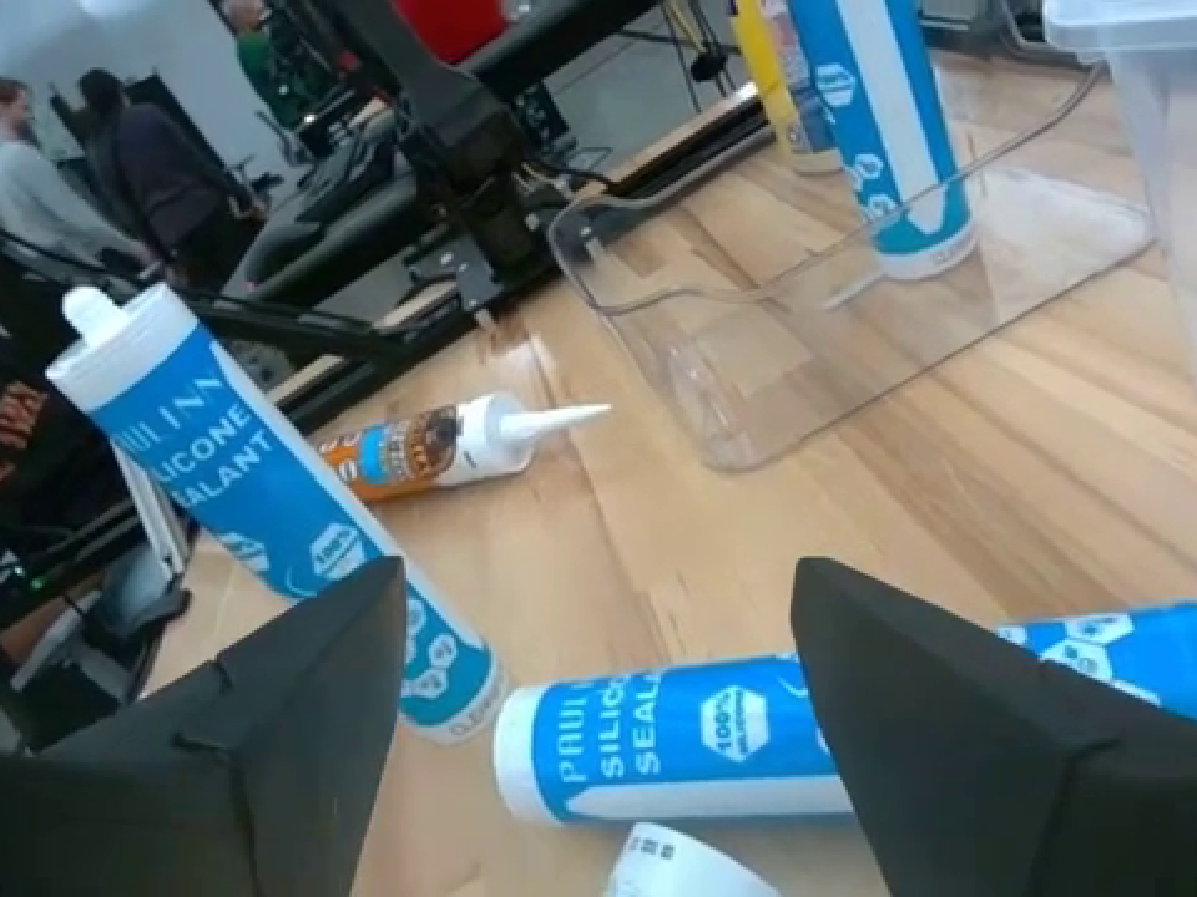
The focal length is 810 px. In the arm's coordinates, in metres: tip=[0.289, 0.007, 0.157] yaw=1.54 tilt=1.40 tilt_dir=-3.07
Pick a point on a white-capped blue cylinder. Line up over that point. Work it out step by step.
White-capped blue cylinder: at (866, 51)
Spot straight below the gripper: below the image
Error right in the image ≈ 0.136 m
Error up in the image ≈ 0.311 m
Image right, in the arm's axes = (cos(yaw), sin(yaw)) = (cos(1.54), sin(1.54)) = (0.031, 1.000)
Image up, in the arm's axes = (-sin(yaw), cos(yaw)) = (-1.000, 0.031)
Move = error right · image right + error up · image up = 0.136 · (0.031, 1.000) + 0.311 · (-1.000, 0.031) = (-0.307, 0.146) m
Target = tip + move = (0.289, 0.007) + (-0.307, 0.146) = (-0.018, 0.153) m
Distance to move = √((-0.307)² + 0.146²) = 0.340 m
Already lined up (within 0.02 m)? 0.340 ≥ 0.02, so no
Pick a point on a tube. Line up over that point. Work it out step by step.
Tube: at (467, 444)
Spot straight below the gripper: below the image
Error right in the image ≈ -0.129 m
Error up in the image ≈ 0.321 m
Image right, in the arm's axes = (cos(yaw), sin(yaw)) = (cos(1.54), sin(1.54)) = (0.031, 1.000)
Image up, in the arm's axes = (-sin(yaw), cos(yaw)) = (-1.000, 0.031)
Move = error right · image right + error up · image up = -0.129 · (0.031, 1.000) + 0.321 · (-1.000, 0.031) = (-0.325, -0.119) m
Target = tip + move = (0.289, 0.007) + (-0.325, -0.119) = (-0.036, -0.112) m
Distance to move = √((-0.325)² + (-0.119)²) = 0.346 m
Already lined up (within 0.02 m)? 0.346 ≥ 0.02, so no
